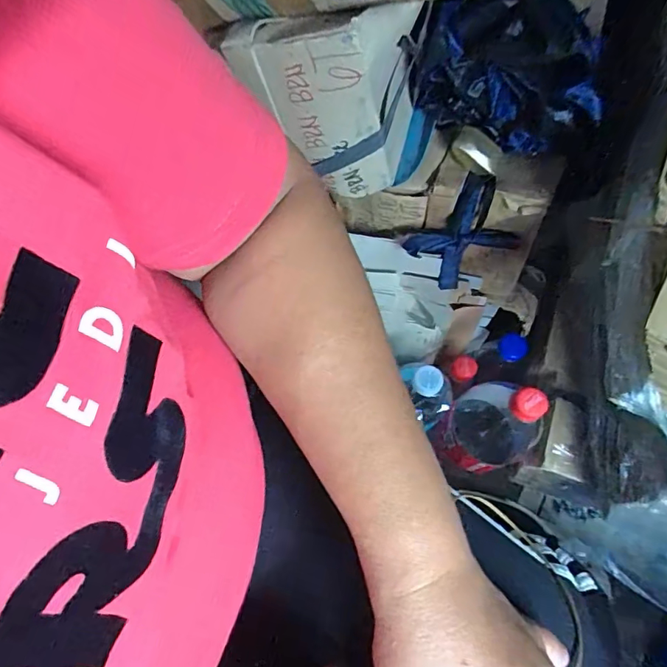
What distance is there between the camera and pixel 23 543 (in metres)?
0.122

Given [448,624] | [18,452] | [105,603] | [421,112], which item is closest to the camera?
[18,452]

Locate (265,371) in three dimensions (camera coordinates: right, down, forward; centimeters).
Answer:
(-3.4, 1.9, 23.9)

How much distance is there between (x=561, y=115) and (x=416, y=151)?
0.422 feet

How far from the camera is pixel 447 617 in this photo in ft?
0.660

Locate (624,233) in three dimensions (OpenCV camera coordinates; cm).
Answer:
(21.0, -7.2, 37.9)

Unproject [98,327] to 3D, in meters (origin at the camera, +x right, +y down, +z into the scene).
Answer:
(-0.069, -0.002, 0.138)

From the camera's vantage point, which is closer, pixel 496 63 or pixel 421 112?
pixel 496 63

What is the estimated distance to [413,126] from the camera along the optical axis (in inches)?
20.51

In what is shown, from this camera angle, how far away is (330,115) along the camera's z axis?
420 millimetres

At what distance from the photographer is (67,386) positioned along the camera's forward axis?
0.428ft

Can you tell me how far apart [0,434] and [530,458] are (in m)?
0.551

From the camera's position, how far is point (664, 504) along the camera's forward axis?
1.443 feet

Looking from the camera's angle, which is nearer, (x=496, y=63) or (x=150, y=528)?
(x=150, y=528)

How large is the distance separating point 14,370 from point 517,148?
49.3 cm

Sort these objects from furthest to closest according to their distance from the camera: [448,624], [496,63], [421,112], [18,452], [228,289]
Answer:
[421,112]
[496,63]
[228,289]
[448,624]
[18,452]

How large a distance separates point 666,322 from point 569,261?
0.874ft

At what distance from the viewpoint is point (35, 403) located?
0.404ft

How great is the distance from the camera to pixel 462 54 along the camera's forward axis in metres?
0.436

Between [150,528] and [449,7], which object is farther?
[449,7]

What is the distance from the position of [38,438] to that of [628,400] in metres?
0.357

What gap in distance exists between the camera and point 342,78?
15.25 inches

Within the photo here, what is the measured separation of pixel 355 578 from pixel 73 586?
179mm
